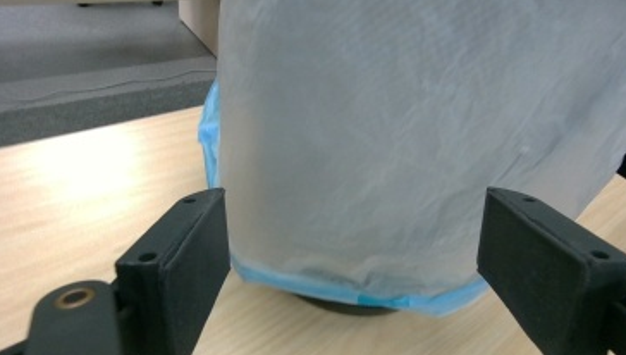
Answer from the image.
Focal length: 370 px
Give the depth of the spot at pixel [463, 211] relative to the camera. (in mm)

169

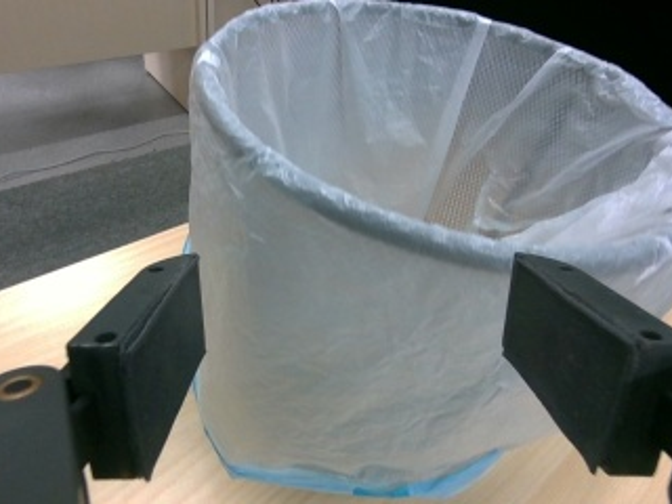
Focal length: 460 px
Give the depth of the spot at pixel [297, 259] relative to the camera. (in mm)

157

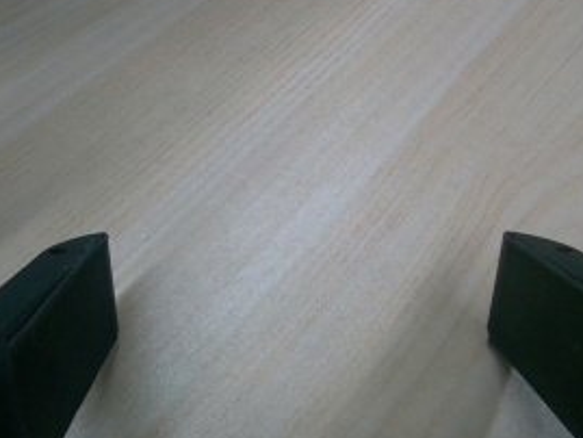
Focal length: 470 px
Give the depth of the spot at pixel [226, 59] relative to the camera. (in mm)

144

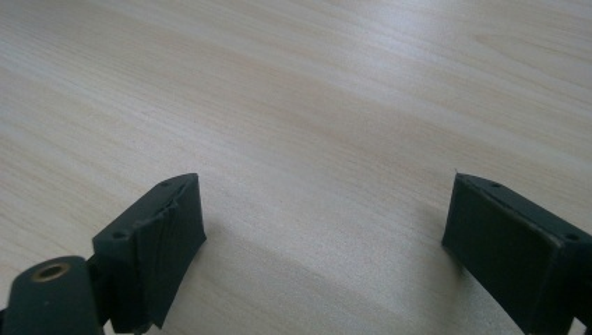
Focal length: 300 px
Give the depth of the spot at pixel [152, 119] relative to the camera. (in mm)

133

